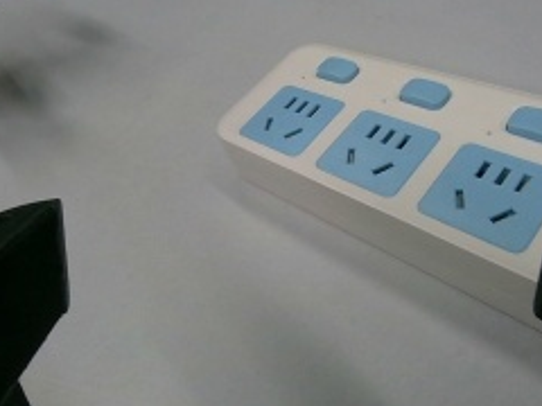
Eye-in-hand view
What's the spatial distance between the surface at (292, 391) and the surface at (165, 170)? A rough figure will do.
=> Just about 0.13 meters.
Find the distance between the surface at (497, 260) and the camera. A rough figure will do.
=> The depth is 0.14 meters.
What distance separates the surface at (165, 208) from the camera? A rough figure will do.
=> Maybe 0.24 meters.
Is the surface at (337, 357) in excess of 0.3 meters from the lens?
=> No.
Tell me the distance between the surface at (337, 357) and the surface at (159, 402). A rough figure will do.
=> Around 0.07 meters.
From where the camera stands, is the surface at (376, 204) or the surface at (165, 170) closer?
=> Looks like the surface at (376, 204).
